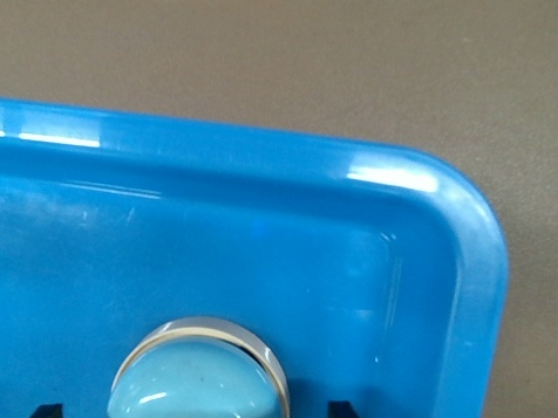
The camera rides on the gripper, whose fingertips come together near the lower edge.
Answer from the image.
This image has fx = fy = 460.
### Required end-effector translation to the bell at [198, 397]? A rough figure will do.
Right by 3 mm, up by 18 mm, back by 28 mm.

